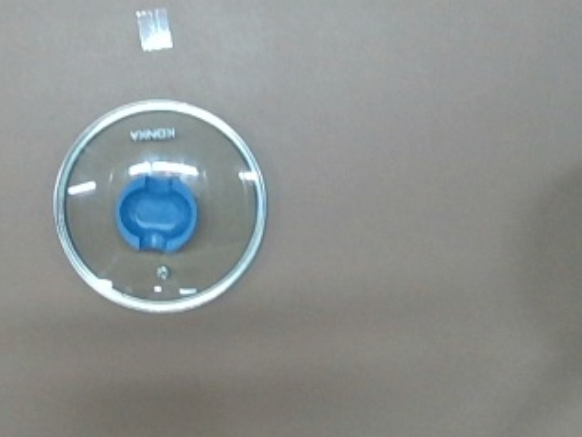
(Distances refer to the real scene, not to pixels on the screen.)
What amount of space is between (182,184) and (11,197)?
147 millimetres

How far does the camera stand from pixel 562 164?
60.7 cm

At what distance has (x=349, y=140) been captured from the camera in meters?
0.585

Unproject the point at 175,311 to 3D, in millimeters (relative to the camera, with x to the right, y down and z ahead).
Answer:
(-96, 76, 583)

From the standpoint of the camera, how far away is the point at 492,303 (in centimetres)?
61.4

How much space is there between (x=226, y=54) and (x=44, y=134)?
16.1cm

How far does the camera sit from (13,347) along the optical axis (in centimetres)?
57.0

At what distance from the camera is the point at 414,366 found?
0.612m

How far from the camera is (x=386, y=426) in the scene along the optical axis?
615 millimetres

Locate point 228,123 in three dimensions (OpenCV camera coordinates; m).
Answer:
(-0.051, -0.076, 0.571)

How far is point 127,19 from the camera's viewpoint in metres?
0.552

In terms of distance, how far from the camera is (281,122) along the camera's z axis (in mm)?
576

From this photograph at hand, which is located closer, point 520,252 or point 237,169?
point 237,169

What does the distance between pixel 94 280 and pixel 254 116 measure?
0.186 meters

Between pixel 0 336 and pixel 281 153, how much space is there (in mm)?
278

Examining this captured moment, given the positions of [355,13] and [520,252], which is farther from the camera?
[520,252]

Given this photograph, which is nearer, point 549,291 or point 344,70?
point 344,70

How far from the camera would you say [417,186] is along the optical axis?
0.596 meters

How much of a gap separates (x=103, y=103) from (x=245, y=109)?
11.4cm

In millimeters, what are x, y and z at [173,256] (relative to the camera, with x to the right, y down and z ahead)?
(-97, 31, 577)

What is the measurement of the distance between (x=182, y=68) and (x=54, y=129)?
4.53 inches
